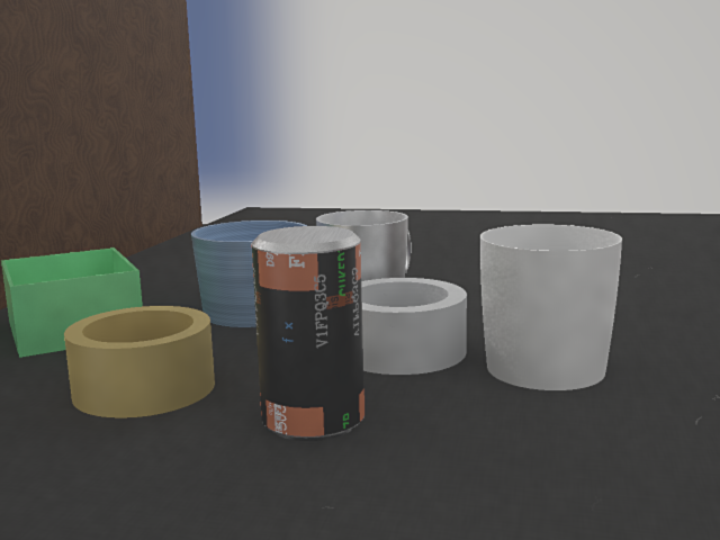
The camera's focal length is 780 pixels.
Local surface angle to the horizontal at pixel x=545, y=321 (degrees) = 86
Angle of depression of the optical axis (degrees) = 13
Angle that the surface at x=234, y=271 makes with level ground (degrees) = 86
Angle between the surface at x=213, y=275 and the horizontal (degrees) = 86
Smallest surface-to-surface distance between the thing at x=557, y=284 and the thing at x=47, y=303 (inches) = 11.5
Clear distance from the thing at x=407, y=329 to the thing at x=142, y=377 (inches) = 3.9
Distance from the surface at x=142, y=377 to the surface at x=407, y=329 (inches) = 7.4
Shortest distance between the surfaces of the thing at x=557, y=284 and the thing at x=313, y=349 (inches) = 4.2
